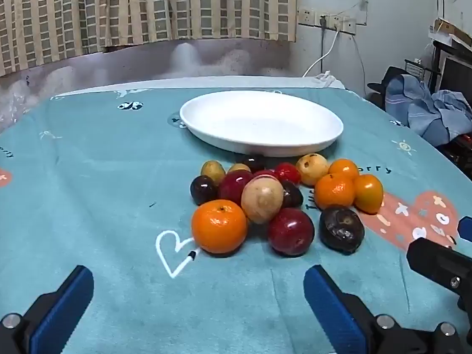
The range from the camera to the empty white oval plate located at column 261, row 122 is 41.8 cm.
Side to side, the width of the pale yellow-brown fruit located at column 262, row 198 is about 3.8 cm.
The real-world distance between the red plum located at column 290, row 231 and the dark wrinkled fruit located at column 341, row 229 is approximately 5.2 cm.
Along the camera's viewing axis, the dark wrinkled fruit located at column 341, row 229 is 19.6 cm out.
